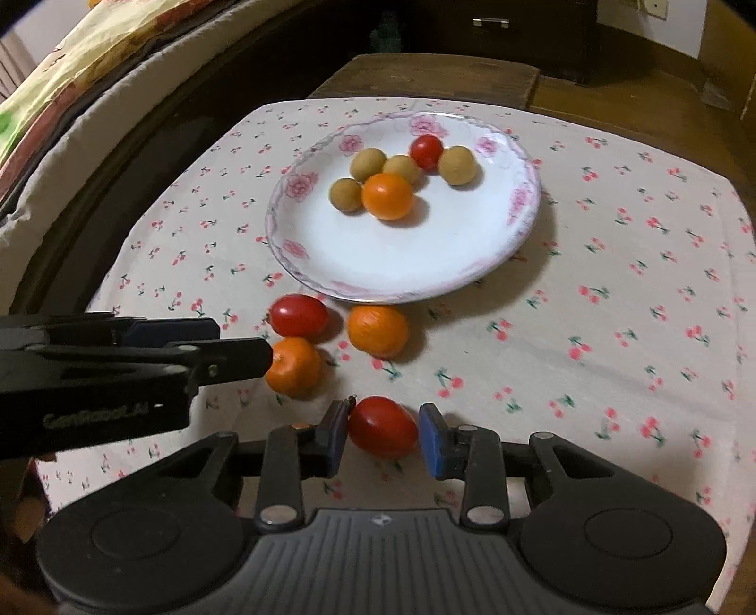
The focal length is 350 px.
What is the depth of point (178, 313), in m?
0.26
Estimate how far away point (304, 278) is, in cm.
20.0
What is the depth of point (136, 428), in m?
0.08
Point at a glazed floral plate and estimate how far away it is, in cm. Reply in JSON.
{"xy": [458, 233], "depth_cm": 22.2}
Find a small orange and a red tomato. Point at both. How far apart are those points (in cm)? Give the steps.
Small orange: at (387, 193), depth ≈ 21.7 cm
Red tomato: at (382, 428), depth ≈ 13.4 cm
Difference in the image plane ≈ 12.7 cm
Depth difference = 21.7 − 13.4 = 8.3 cm
Distance = √(difference in the image plane² + depth difference²) = √(12.7² + 8.3²) = 15.2 cm
